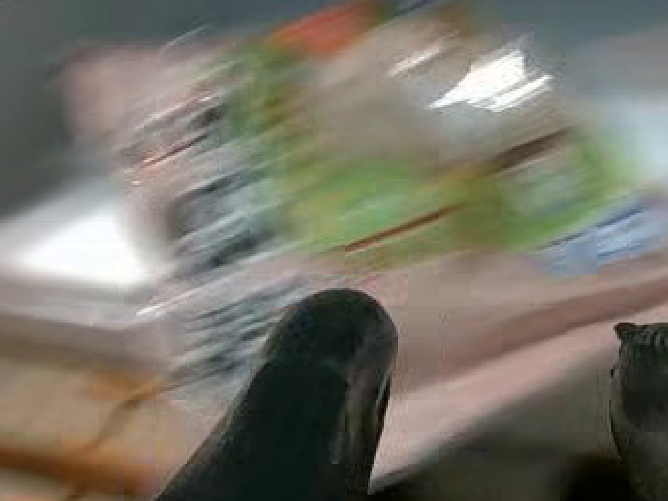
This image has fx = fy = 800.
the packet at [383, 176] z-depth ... 7.3 in.
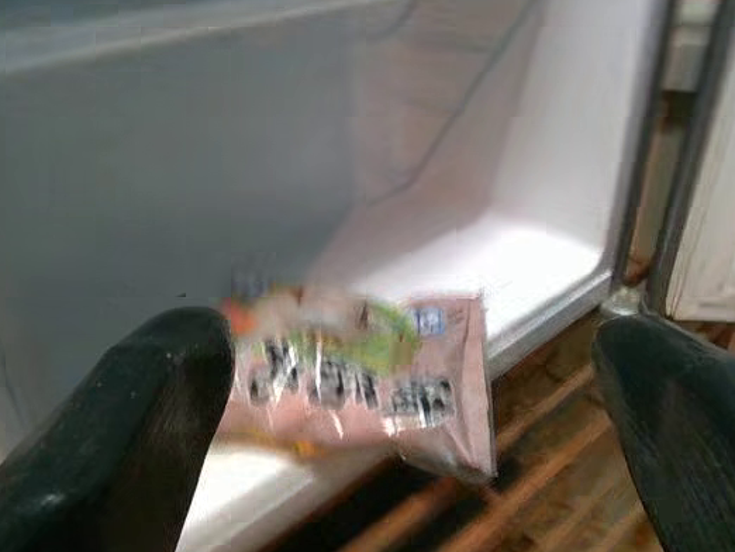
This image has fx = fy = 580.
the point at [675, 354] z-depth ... 3.1 in.
